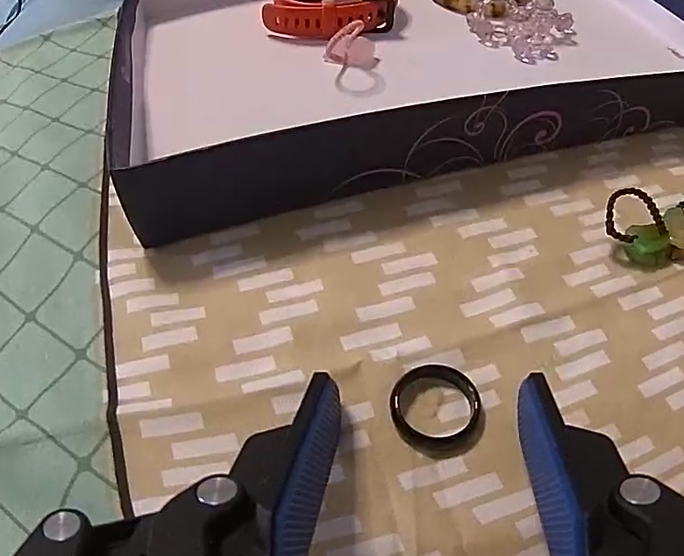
<question>Is it more than 0.09 metres from the camera to pixel <630, 502>?</question>
<answer>nope</answer>
<question>How far back from the lens is pixel <81, 330>?</question>
<answer>About 0.147 metres from the camera.</answer>
<question>Quick one: depth of pixel <208, 266>?</question>
<answer>Estimated at 0.160 metres.</answer>
<question>What's the depth of pixel <138, 331> in this frame?</question>
<answer>0.146 metres from the camera.</answer>
<question>Report the depth value at pixel <161, 296>.</question>
<answer>Approximately 0.154 metres.</answer>
<question>From where this photo was taken, how far away is pixel <630, 363>?</question>
<answer>It's roughly 0.133 metres from the lens.</answer>
